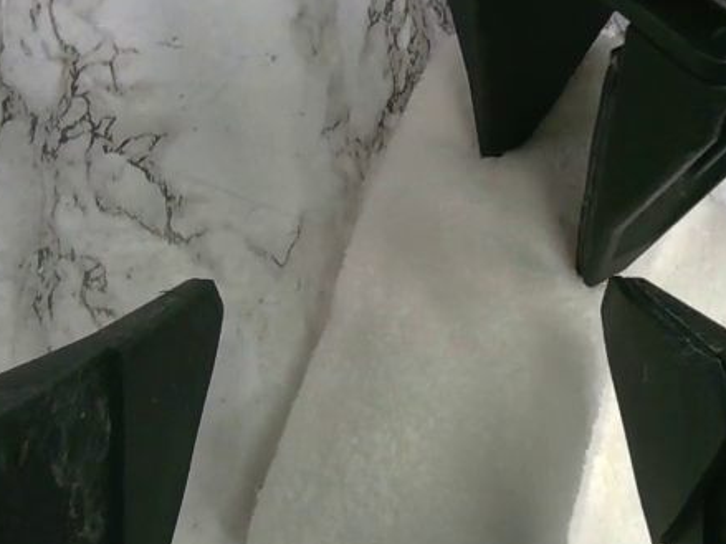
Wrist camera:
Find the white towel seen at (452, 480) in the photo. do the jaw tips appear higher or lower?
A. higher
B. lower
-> A.
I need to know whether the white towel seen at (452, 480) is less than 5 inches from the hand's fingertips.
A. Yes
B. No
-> A.
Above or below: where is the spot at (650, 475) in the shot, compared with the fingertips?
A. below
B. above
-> A.
